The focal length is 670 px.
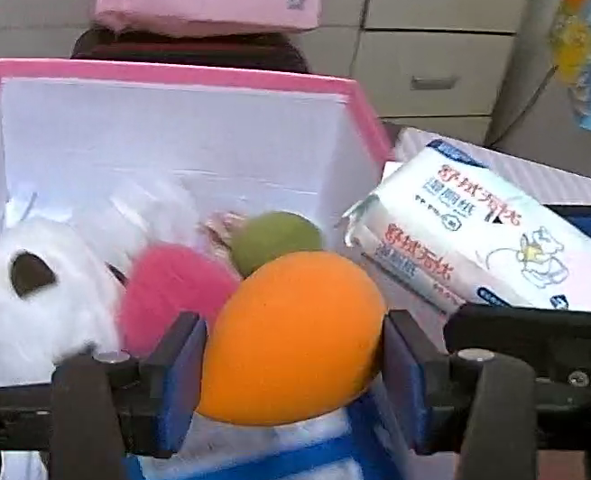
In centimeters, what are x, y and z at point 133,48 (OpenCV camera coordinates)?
(-22.8, -26.7, 90.2)

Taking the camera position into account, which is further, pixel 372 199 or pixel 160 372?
pixel 372 199

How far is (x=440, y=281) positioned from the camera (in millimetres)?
169

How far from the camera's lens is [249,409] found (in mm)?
142

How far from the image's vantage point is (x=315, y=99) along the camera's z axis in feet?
1.242

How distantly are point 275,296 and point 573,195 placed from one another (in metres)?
0.454

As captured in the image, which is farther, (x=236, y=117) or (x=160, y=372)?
(x=236, y=117)

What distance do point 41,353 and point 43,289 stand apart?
25 mm

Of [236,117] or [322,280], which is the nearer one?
[322,280]

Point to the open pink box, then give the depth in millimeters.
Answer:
(172, 78), 360 millimeters

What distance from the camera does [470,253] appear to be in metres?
0.165

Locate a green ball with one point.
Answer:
(276, 241)

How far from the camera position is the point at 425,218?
171 mm

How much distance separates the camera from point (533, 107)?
49.85 inches

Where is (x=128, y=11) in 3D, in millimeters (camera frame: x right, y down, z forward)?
(-225, -304, 848)

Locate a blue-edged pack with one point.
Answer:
[272, 466]

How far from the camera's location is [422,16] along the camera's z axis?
116.6 cm

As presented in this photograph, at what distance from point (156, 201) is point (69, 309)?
0.360 feet

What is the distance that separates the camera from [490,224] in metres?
0.169

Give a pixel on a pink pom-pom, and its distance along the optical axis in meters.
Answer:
[177,290], 0.281 meters

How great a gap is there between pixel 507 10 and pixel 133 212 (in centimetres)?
108.5

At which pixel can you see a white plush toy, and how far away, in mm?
(32, 295), 249 mm

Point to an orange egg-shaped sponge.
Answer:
(294, 349)
